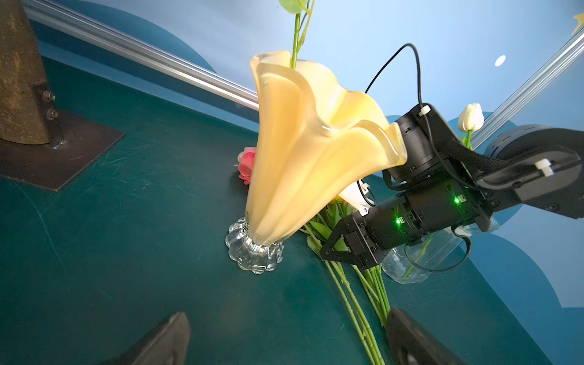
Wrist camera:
Measure how far the rose at pixel x=246, y=157 is from the gripper's fingertips. [centimetres] Return JSON.
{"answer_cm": 28.4}
how far forward must the claw go to be level with the dark base plate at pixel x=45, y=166
[centimetres] Return JSON.
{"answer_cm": 16.7}
What lateral offset do the fingertips have to make up to be aligned with the dark base plate in centimetres? Return JSON. Positive means left.
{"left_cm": 28.6}
